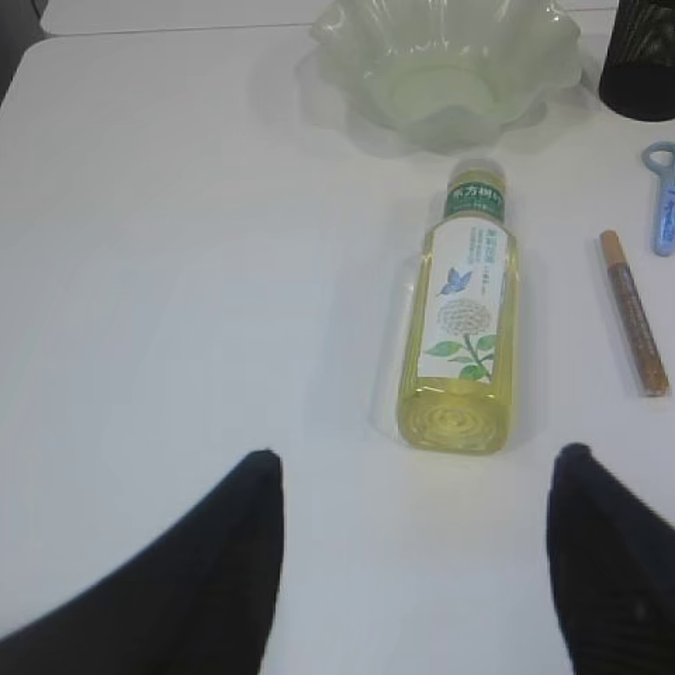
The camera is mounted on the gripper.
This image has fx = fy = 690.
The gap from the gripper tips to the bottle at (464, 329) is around 24.5 cm.
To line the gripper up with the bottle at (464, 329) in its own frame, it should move 2.9 cm to the right and 6.5 cm down.
